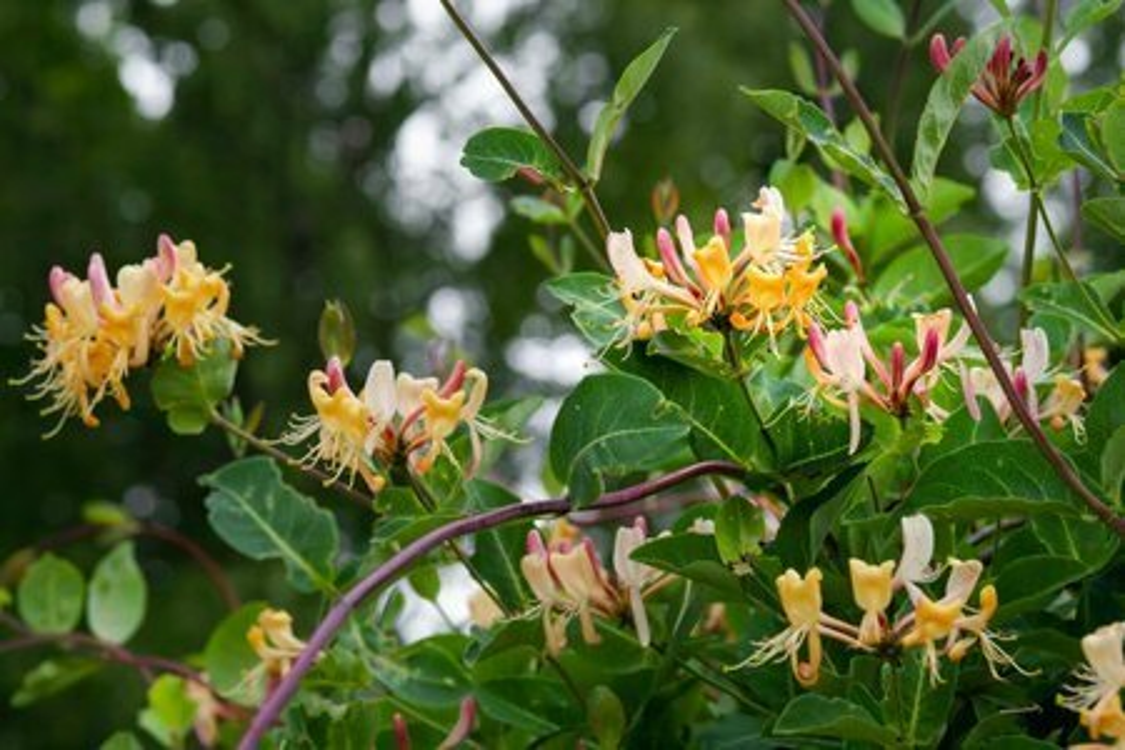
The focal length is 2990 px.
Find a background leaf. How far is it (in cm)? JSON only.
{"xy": [946, 108], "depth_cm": 69.6}
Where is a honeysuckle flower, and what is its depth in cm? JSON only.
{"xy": [118, 331], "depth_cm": 78.4}
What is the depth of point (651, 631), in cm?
79.5
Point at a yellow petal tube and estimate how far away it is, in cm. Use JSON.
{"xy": [871, 596], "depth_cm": 67.4}
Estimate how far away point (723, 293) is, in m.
0.703
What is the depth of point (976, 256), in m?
0.932
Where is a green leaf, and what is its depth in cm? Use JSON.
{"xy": [991, 483], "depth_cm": 70.3}
